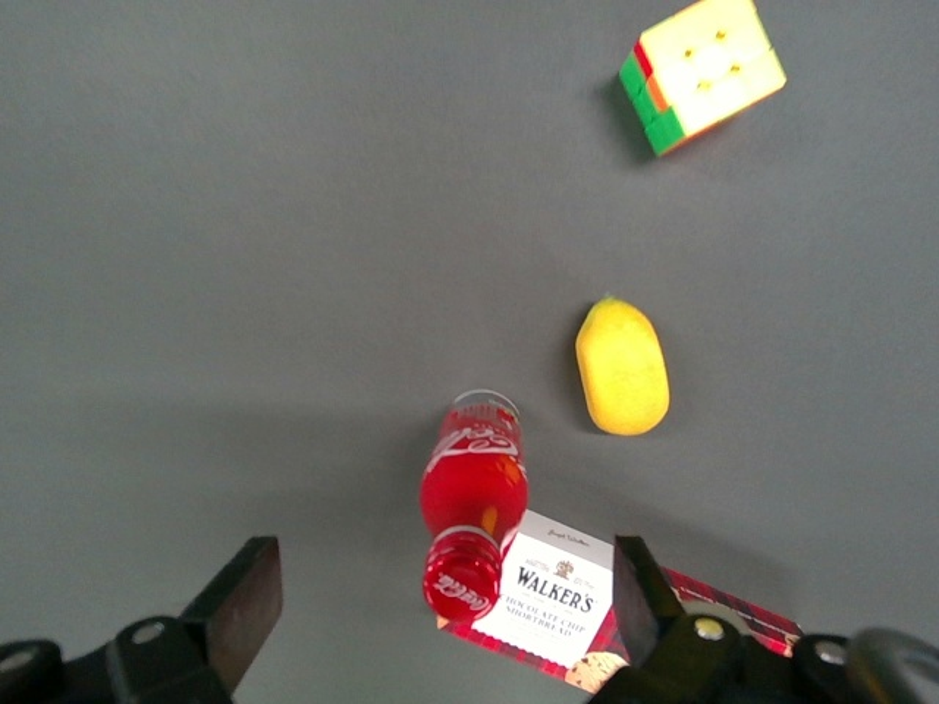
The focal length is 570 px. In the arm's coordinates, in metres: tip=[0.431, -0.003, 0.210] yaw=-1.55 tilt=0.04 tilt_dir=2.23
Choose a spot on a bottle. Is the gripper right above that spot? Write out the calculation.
Bottle: pixel (474, 484)
Where the gripper would land: (474, 382)
Offset right in the image ≈ 0.006 m
Offset up in the image ≈ -0.018 m
Image right, in the arm's axes = (cos(yaw), sin(yaw)) = (cos(-1.55), sin(-1.55)) = (0.021, -1.000)
Image up, in the arm's axes = (-sin(yaw), cos(yaw)) = (1.000, 0.021)
Move = offset right × image right + offset up × image up = 0.006 × (0.021, -1.000) + (-0.018) × (1.000, 0.021) = (-0.018, -0.006) m
Target = tip + move = (0.431, -0.003) + (-0.018, -0.006) = (0.413, -0.009) m
Length of the move = √((-0.018)² + (-0.006)²) = 0.019 m
Lined up (within 0.02 m)? 0.019 < 0.02, so yes
